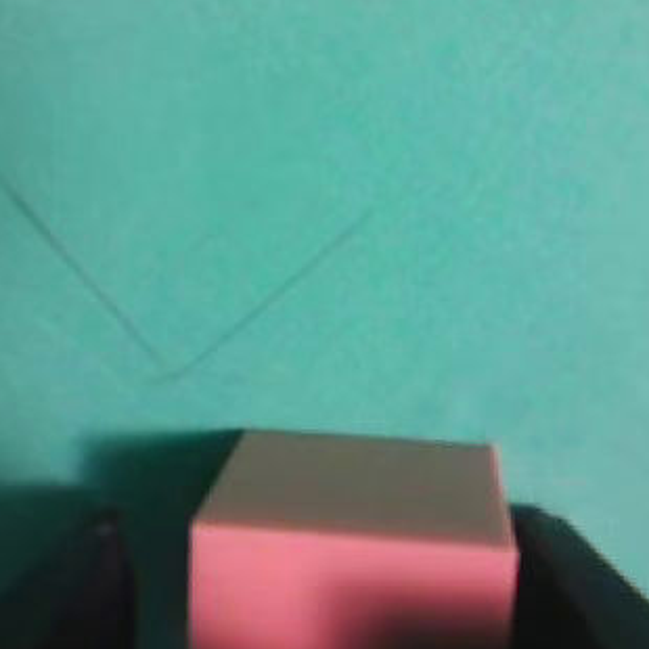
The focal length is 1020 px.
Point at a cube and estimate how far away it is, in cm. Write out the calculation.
Location: (352, 557)
Endpoints: (190, 616), (507, 638)
Apparent size = sqrt((507 - 190)^2 + (638 - 616)^2) = 318 px
Real size: about 2.9 cm
Distance from the camera = focal length * real size / apparent size = 1020 * 2.9 / 318 = 9.3 cm
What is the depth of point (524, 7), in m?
0.117
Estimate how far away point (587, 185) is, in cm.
11.9
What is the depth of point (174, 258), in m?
0.124
